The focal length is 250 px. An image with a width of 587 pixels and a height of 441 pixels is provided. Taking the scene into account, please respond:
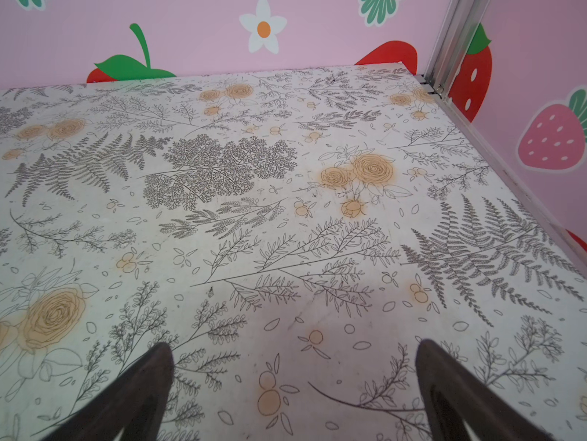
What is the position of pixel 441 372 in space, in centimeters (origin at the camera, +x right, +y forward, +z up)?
(4.8, 8.1, -4.6)

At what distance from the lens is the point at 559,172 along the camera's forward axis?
0.244 m

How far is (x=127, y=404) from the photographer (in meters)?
0.070

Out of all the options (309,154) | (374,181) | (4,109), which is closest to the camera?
(374,181)

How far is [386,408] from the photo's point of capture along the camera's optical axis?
0.427 feet

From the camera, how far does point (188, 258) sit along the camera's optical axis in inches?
7.14

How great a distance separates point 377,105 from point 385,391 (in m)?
0.287

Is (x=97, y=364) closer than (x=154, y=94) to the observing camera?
Yes

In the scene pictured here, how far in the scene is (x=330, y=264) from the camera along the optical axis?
0.179 metres

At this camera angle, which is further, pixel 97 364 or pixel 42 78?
pixel 42 78

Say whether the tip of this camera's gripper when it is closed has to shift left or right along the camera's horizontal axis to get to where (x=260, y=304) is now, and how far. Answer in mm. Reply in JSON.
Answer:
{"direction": "left", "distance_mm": 22}

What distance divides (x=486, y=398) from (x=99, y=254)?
234 millimetres

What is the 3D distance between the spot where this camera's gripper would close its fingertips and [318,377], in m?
0.054

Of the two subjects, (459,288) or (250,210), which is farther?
(250,210)

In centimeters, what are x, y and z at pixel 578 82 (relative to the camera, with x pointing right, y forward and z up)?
(26.2, 22.4, 11.8)

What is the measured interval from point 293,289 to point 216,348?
5.7 cm

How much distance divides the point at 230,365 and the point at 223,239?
0.082m

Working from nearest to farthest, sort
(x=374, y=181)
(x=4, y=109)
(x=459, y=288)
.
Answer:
(x=459, y=288) < (x=374, y=181) < (x=4, y=109)

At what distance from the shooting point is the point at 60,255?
184 millimetres

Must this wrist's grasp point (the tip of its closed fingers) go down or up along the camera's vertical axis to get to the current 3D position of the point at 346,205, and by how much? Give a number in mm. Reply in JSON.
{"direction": "up", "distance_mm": 61}

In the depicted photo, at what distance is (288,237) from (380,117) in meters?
0.194

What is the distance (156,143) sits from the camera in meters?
0.266

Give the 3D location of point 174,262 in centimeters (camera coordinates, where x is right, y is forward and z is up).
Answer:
(-8.7, 17.9, -2.8)

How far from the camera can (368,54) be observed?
0.383m

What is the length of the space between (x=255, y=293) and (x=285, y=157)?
133mm

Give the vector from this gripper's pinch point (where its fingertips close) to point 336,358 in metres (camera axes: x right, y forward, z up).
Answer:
(0.024, 0.048, -0.025)

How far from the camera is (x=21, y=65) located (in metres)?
0.333
